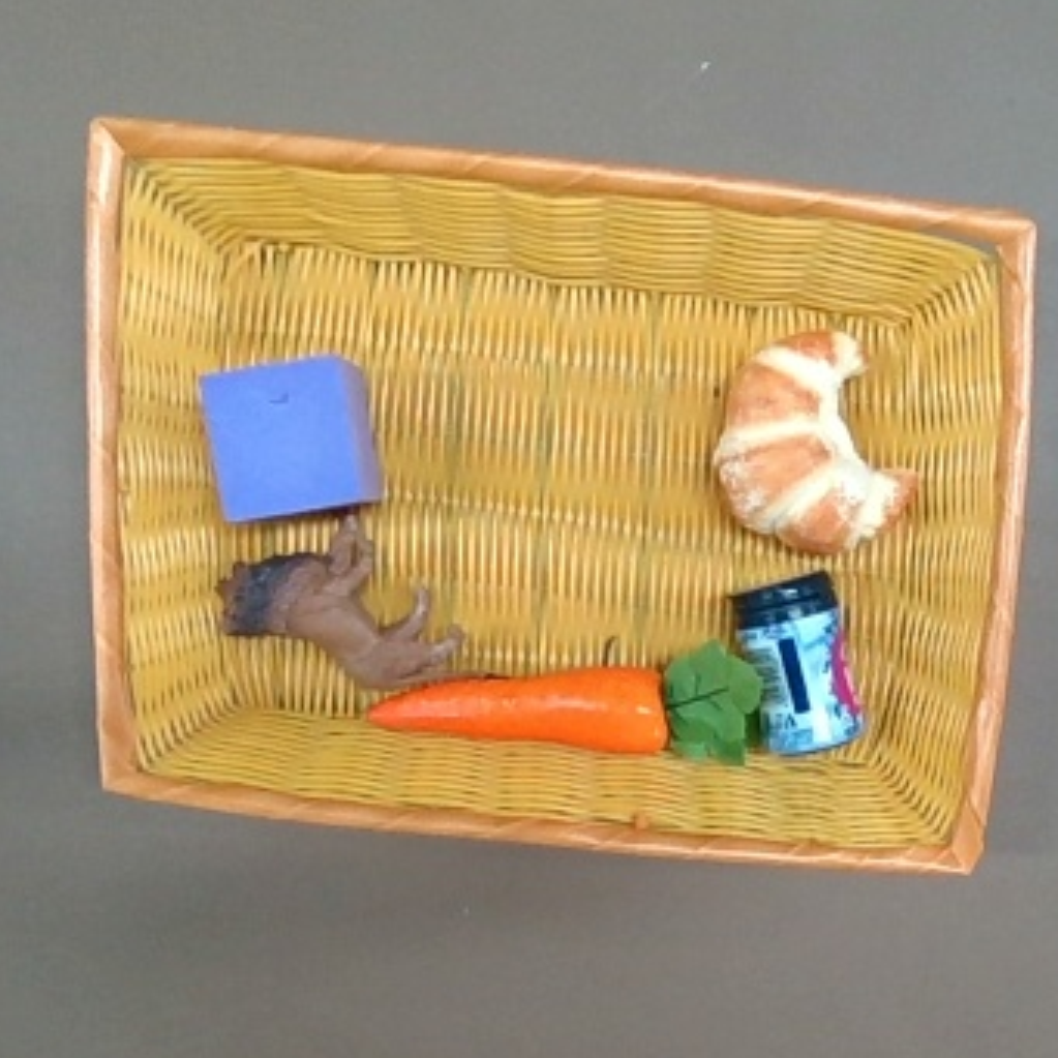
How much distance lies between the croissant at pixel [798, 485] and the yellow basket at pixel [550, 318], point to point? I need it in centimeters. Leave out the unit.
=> 13.9
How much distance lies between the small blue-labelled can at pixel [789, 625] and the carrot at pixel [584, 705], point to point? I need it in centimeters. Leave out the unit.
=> 10.0
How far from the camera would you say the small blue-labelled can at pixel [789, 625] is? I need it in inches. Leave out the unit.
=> 21.0
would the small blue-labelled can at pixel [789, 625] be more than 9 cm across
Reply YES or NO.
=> NO.
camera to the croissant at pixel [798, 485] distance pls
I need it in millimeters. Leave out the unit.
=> 521
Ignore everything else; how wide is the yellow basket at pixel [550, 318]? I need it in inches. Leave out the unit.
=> 15.2
